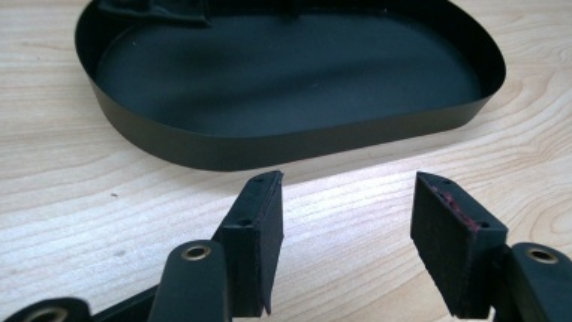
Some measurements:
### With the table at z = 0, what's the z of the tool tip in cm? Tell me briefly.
The fingertips are 6.0 centimeters off the table.

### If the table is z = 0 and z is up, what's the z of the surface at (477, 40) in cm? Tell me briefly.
Measured up from the table, the surface at (477, 40) is at 2.2 centimeters.

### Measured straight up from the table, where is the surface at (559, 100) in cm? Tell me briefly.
Measured up from the table, the surface at (559, 100) is at 0.0 centimeters.

